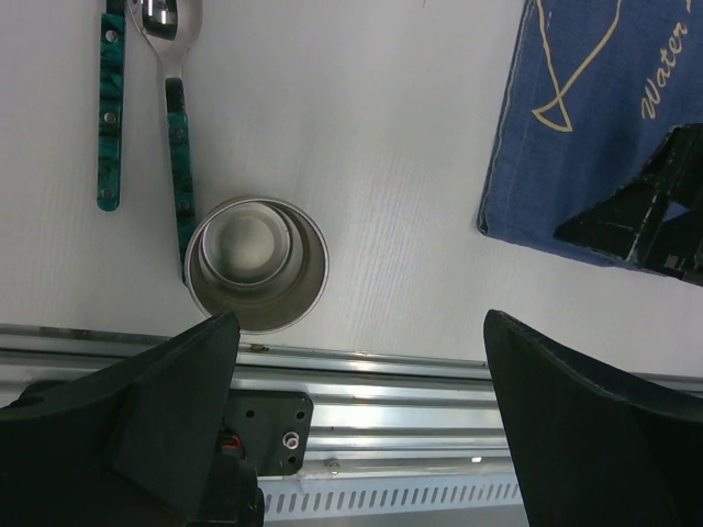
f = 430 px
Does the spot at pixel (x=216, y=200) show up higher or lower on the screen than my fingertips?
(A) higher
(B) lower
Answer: A
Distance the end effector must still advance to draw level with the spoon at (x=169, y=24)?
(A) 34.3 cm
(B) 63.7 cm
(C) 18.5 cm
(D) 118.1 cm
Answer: C
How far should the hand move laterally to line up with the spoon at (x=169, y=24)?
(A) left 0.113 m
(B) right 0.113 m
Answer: A
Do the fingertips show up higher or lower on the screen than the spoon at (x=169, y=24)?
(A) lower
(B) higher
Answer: A
